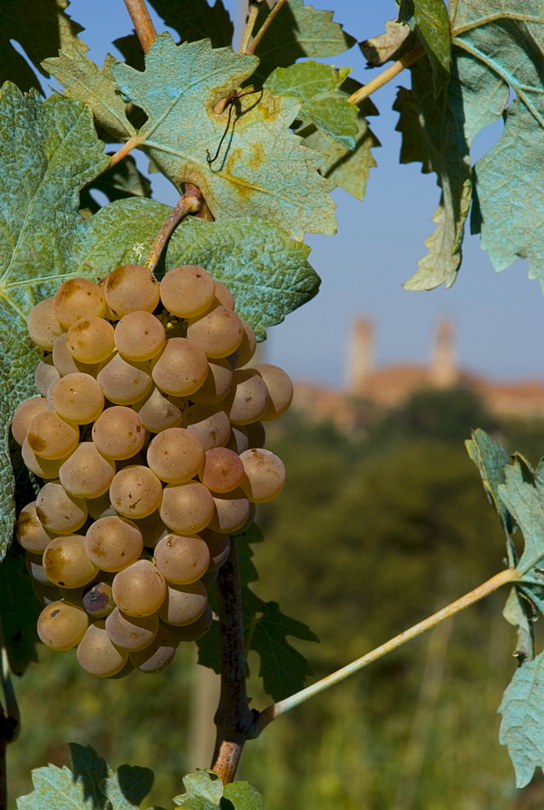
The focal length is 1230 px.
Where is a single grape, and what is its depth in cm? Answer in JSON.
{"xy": [180, 368], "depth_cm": 36.5}
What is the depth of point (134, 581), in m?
0.371
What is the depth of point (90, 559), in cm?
37.7
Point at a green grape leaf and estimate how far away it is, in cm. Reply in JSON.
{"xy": [447, 151], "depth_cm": 45.3}
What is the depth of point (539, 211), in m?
0.456
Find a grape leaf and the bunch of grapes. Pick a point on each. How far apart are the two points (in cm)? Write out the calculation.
Grape leaf: pixel (212, 247), depth ≈ 40.1 cm
Bunch of grapes: pixel (141, 459), depth ≈ 38.2 cm
Difference in the image plane ≈ 7.2 cm
Depth difference = 40.1 - 38.2 = 1.9 cm
Straight-line distance = √(difference in the image plane² + depth difference²) = √(7.2² + 1.9²) = 7.4 cm
